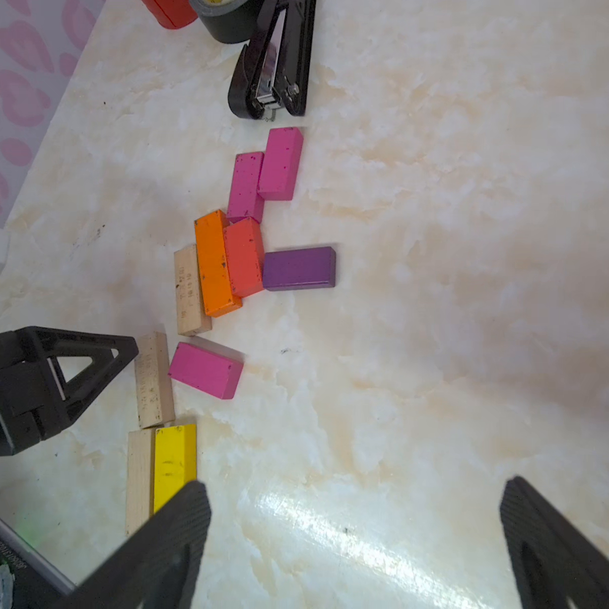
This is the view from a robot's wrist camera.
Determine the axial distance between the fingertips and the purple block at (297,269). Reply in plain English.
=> Along the gripper's pointing direction, the purple block at (297,269) lies ahead of the fingertips by 19.6 cm.
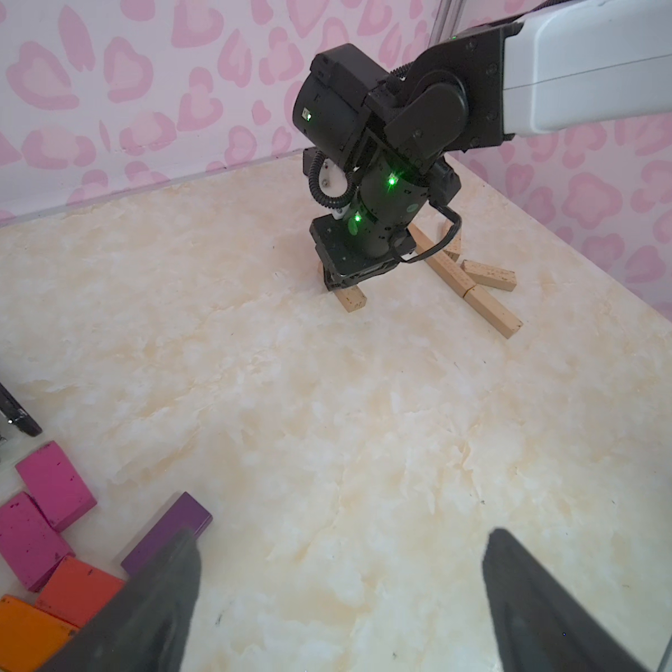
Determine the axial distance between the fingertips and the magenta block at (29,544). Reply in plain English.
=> Along the gripper's pointing direction, the magenta block at (29,544) lies ahead of the fingertips by 10.9 cm.
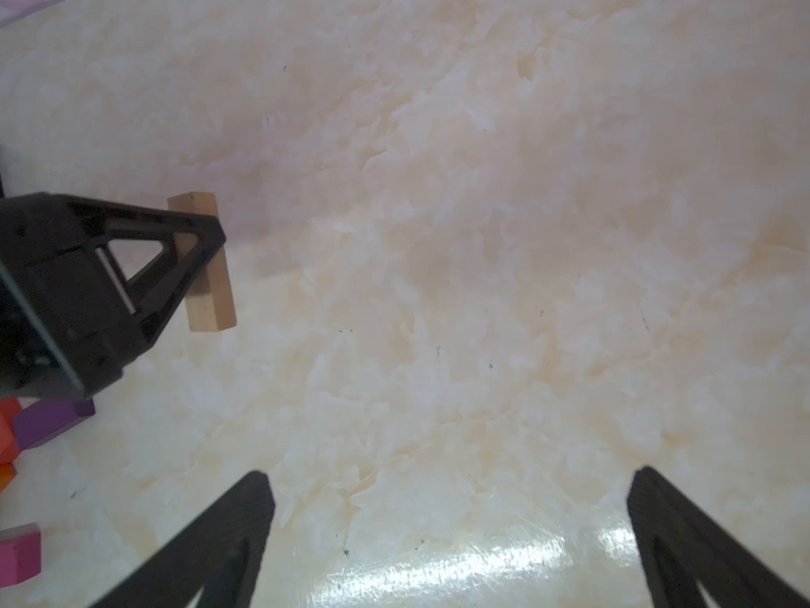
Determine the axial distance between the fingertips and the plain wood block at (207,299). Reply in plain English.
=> Along the gripper's pointing direction, the plain wood block at (207,299) lies ahead of the fingertips by 12.5 cm.
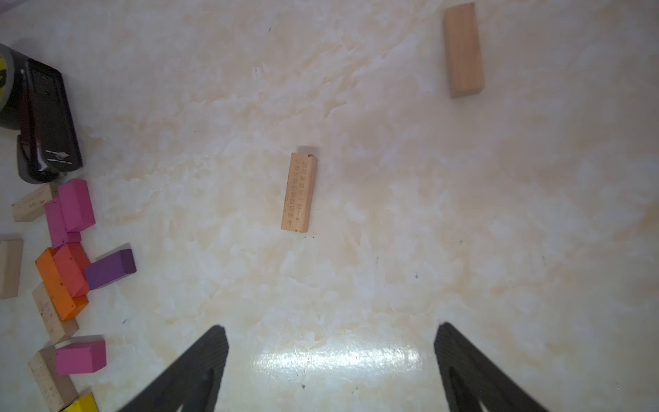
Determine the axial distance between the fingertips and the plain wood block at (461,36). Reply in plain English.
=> Along the gripper's pointing direction, the plain wood block at (461,36) lies ahead of the fingertips by 19.3 cm.
